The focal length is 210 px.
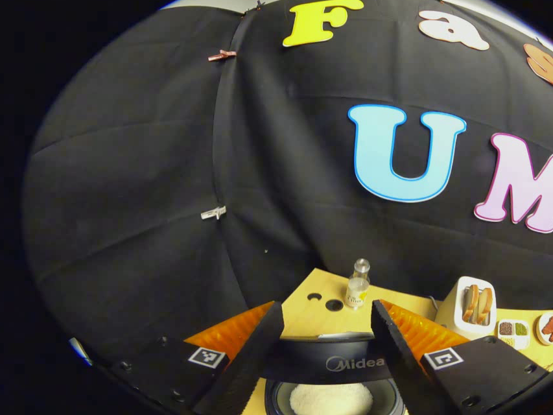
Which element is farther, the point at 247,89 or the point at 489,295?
the point at 247,89

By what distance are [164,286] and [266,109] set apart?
2.634 feet

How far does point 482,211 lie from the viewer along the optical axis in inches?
14.10

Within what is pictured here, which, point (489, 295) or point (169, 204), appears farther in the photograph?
point (169, 204)

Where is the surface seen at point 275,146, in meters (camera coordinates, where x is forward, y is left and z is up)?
(0.663, 0.010, 0.226)

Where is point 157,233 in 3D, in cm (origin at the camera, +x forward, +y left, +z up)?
(64.0, 42.5, -9.4)

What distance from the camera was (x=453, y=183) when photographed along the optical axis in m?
0.40

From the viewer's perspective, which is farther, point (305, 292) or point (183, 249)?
point (183, 249)

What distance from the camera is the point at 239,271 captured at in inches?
36.15

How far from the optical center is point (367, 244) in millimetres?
603

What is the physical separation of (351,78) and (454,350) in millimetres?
670

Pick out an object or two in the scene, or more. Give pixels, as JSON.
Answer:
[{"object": "raised lid", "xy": [332, 364]}]

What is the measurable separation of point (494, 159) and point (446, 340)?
0.58 metres

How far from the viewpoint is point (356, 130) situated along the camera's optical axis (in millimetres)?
522

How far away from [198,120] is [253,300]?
0.94 metres

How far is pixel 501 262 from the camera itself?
0.33 meters

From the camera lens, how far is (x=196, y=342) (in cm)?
8.4

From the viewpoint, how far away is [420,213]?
1.576 ft
